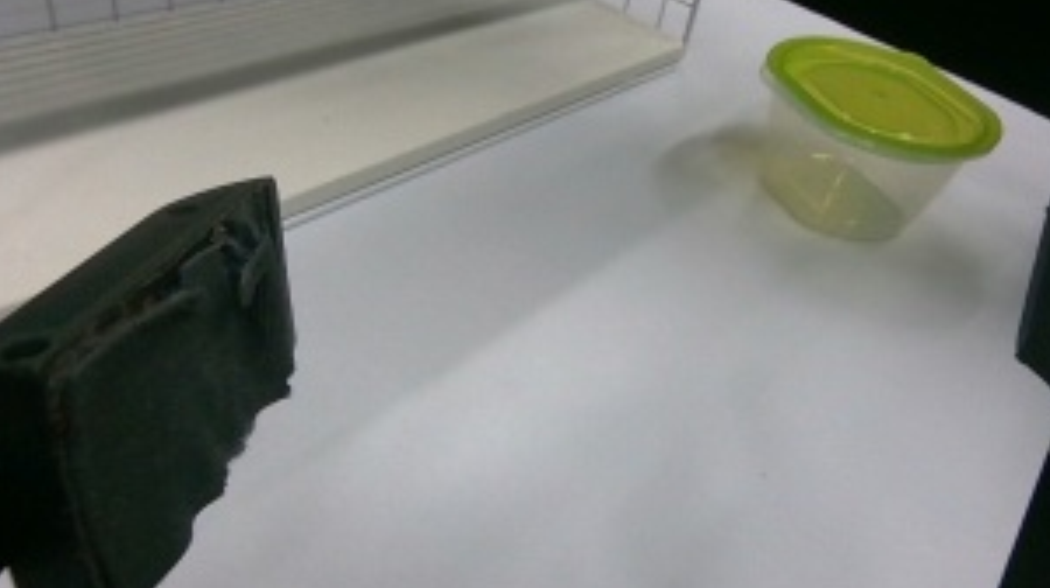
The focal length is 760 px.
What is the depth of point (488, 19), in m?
0.432
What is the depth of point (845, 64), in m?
0.366
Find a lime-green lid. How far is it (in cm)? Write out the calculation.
Position in the image: (866, 89)
Opposite edges: (767, 60), (999, 137)
Size in pixels = √((999 - 767)² + (137 - 60)²) = 244 px
Physical size ≈ 10.4 cm
Depth = focal length × physical size / size in pixels = 760 × 10.4 / 244 = 32.4 cm
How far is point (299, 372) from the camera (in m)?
0.234
